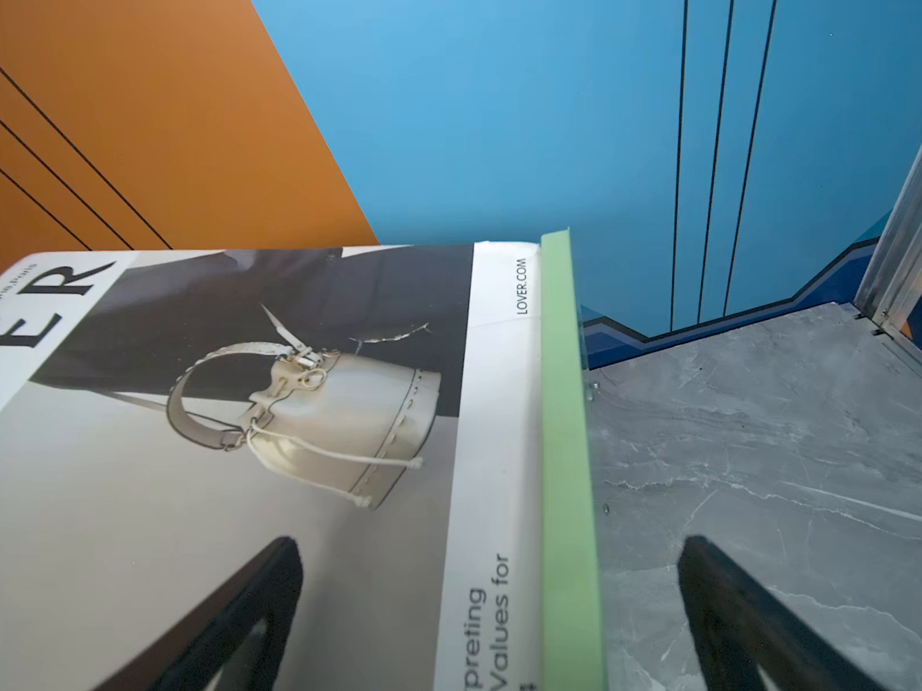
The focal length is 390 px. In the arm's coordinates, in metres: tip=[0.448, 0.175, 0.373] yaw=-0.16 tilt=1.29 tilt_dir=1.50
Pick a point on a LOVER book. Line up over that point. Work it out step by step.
LOVER book: at (217, 419)
Spot straight below the gripper: (495, 570)
Gap right in the image: about -0.090 m
Gap up in the image: about 0.044 m
Image right, in the arm's axes = (cos(yaw), sin(yaw)) = (cos(-0.16), sin(-0.16)) = (0.987, -0.159)
Image up, in the arm's axes = (-sin(yaw), cos(yaw)) = (0.159, 0.987)
Move = gap right * image right + gap up * image up = -0.090 * (0.987, -0.159) + 0.044 * (0.159, 0.987) = (-0.082, 0.058) m
Goal = tip + move = (0.448, 0.175) + (-0.082, 0.058) = (0.366, 0.233) m
Length of the move = sqrt((-0.082)^2 + 0.058^2) = 0.100 m
Already lined up (within 0.02 m)? 0.100 >= 0.02, so no
